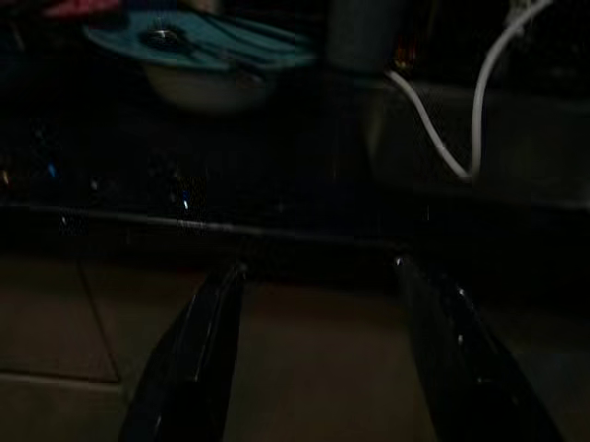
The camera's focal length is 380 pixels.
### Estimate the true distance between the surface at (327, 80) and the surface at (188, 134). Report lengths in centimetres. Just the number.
27.9

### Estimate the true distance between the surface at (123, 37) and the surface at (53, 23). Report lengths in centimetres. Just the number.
6.4

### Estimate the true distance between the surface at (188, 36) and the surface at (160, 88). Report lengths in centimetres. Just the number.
8.3

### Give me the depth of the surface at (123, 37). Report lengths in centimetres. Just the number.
38.0

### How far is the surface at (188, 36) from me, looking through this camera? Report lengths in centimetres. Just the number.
40.8

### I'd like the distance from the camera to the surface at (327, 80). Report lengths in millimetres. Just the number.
548

